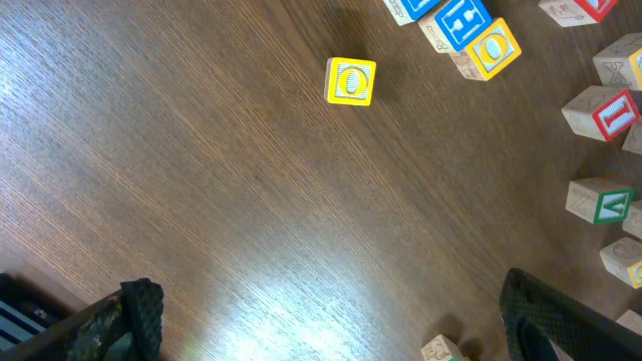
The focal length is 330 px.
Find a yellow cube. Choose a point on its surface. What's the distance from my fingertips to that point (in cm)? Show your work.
Where the fingertips would meet: at (317, 296), depth: about 9.5 cm
Yellow cube: at (348, 71), depth: about 21.8 cm
Forward = object depth - fingertip depth = 21.8 - 9.5 = 12.3 cm
Right of the fingertips: about 2.0 cm
Down from the fingertips: about -10.7 cm
Straight-line distance = sqrt(forward^2 + right^2 + down^2) = sqrt(12.3^2 + 2.0^2 + (-10.7)^2) = 16.4 cm
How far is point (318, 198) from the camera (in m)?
0.285
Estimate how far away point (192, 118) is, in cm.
25.3
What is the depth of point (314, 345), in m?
0.339
